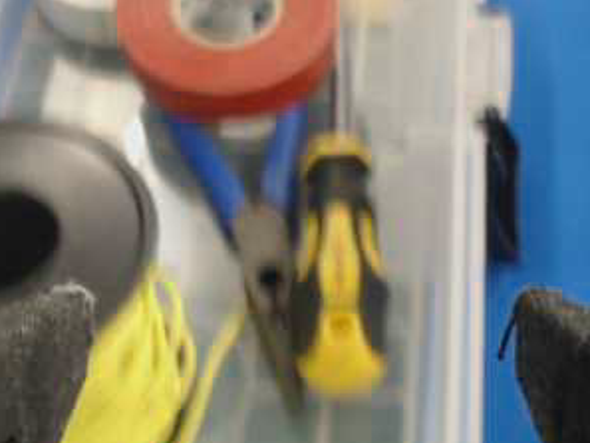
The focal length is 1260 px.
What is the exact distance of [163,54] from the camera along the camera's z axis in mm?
413

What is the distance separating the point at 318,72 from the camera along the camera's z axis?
1.380ft

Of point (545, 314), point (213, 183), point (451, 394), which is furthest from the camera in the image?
point (213, 183)

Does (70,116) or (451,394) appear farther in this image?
(70,116)

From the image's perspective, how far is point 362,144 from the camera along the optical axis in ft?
1.378

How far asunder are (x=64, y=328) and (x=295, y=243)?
0.243m

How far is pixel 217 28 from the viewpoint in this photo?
1.383 feet

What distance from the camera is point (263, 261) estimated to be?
39.3 centimetres

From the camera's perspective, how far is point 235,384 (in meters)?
0.382

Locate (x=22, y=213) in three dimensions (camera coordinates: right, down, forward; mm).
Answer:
(-68, -2, 317)

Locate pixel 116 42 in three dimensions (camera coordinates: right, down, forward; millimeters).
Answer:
(-65, -65, 461)

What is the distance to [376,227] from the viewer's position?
401 mm

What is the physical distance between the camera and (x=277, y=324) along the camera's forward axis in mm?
382

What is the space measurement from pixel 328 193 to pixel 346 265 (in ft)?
0.106

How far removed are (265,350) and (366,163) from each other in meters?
0.070

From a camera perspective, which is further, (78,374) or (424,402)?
(424,402)

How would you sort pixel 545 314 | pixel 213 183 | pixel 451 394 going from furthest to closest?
pixel 213 183 > pixel 451 394 > pixel 545 314

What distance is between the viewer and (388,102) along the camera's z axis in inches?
17.40

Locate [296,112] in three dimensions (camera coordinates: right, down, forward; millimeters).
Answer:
(1, -37, 426)

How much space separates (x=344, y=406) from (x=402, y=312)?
0.124 feet

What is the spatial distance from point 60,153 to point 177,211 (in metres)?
0.104

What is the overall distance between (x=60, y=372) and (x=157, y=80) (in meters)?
0.263
